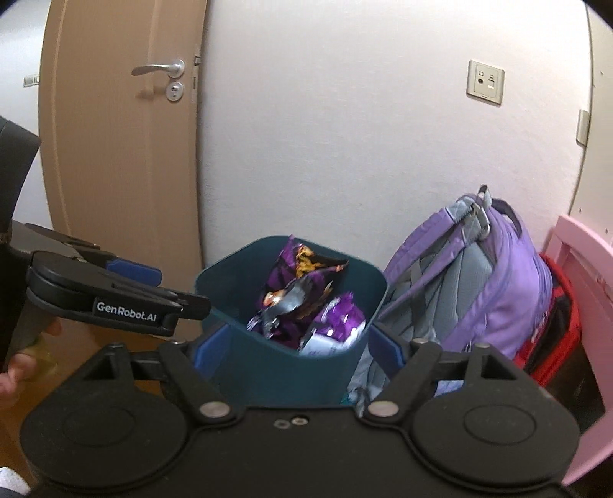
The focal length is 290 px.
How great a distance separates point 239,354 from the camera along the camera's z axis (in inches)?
11.88

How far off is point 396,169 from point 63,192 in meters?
1.117

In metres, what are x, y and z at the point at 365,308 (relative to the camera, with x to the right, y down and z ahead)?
(0.095, 0.074, 0.429)

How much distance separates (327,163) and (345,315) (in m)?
0.445

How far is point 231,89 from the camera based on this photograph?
2.058 ft

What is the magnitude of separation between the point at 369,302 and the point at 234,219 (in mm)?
522

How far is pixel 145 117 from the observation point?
0.608 m

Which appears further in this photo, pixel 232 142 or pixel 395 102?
pixel 232 142

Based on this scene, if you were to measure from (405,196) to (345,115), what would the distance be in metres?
0.225

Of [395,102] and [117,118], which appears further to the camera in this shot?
[117,118]

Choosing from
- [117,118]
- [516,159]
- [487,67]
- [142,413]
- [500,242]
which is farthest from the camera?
[117,118]

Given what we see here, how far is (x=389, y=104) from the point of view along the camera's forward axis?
522 millimetres

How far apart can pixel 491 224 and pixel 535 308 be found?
14.4cm

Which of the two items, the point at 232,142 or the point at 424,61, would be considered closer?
the point at 424,61

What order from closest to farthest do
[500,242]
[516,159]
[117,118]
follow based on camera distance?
[500,242] < [516,159] < [117,118]

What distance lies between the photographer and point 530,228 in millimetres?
502

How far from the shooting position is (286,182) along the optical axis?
697mm

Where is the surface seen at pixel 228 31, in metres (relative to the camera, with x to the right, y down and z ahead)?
(-0.195, -0.596, 0.545)

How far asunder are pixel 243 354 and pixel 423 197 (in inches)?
19.81

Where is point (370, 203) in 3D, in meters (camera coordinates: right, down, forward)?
(0.155, -0.131, 0.639)

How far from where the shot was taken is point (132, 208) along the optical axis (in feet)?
2.468

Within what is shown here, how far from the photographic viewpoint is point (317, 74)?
1.790 feet

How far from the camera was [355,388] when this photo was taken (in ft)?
1.632
